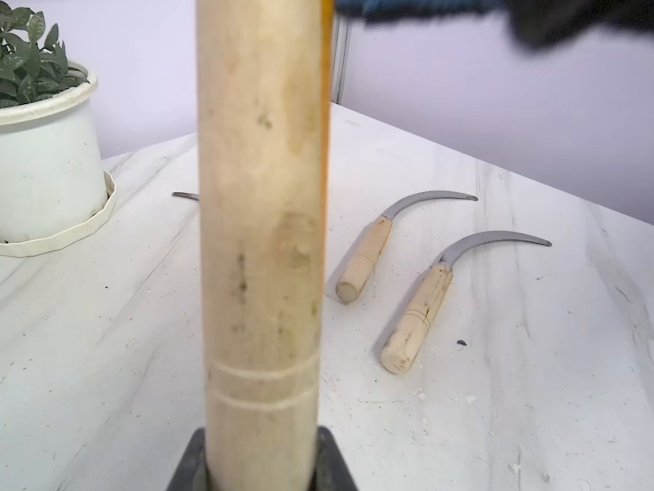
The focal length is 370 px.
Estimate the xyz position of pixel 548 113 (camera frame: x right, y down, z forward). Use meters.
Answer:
(0.327, -0.187, 0.621)

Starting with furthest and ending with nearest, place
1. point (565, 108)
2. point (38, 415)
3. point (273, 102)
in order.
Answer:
point (565, 108)
point (38, 415)
point (273, 102)

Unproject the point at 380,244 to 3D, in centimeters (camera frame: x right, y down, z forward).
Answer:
(5.2, -0.1, 40.0)

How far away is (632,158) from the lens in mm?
583

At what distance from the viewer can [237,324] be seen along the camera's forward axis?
0.196 feet

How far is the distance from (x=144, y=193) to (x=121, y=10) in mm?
238

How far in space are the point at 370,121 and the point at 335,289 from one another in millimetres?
457

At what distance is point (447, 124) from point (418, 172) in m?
0.195

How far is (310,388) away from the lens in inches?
2.68

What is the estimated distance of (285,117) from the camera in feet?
0.182

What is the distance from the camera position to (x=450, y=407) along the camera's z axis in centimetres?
29.1

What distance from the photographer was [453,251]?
17.10 inches

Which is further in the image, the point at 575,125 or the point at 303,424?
the point at 575,125

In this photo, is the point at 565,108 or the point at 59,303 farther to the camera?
the point at 565,108

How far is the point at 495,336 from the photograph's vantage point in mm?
351

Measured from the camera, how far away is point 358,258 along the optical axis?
1.215 ft

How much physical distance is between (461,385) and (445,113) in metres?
0.532

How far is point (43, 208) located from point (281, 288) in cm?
37.4

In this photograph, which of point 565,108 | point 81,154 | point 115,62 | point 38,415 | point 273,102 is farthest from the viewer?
point 565,108

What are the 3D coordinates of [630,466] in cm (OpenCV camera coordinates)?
(19.6, 13.6, 28.2)

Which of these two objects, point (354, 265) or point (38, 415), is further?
point (354, 265)

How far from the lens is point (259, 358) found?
0.199 feet

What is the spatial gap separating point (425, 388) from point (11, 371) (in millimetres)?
316
